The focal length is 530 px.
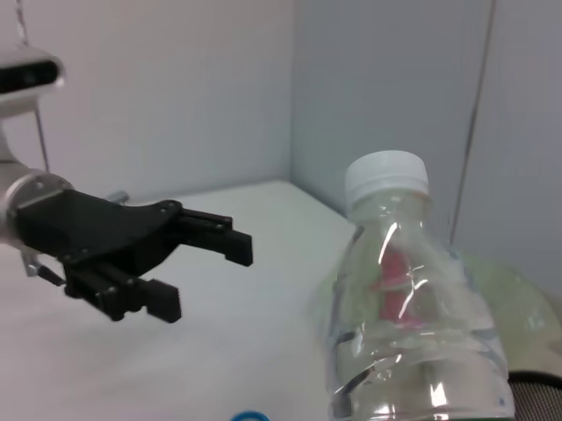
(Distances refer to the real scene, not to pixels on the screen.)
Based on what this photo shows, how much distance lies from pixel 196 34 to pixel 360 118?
0.894ft

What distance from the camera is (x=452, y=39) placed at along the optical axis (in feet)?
1.83

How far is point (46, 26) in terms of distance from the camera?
2.253 ft

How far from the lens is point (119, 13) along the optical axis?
0.72m

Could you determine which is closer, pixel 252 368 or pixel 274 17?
pixel 252 368

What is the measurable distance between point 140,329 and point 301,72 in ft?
1.64

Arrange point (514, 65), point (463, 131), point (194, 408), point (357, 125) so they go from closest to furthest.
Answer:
point (194, 408) < point (514, 65) < point (463, 131) < point (357, 125)

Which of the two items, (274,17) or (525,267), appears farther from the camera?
(274,17)

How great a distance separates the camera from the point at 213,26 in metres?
0.79

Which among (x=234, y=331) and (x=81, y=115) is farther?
(x=81, y=115)

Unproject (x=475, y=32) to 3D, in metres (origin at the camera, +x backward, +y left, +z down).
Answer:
(-0.532, -0.187, -0.178)

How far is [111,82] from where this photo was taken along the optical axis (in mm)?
753

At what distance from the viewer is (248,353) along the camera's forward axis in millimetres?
507

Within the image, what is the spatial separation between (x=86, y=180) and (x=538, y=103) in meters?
0.61

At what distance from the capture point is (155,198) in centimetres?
85.6

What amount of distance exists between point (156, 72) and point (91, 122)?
11.7cm

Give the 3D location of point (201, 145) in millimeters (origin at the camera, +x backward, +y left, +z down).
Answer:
(-861, 138, -108)

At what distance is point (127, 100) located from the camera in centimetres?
77.4

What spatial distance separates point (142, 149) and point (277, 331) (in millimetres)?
408

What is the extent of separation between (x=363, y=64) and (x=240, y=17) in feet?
0.72

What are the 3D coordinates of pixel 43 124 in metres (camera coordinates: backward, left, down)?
(-0.734, 0.333, -0.119)

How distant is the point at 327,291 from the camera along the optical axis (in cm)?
61.8

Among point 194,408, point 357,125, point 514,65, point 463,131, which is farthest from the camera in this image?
point 357,125
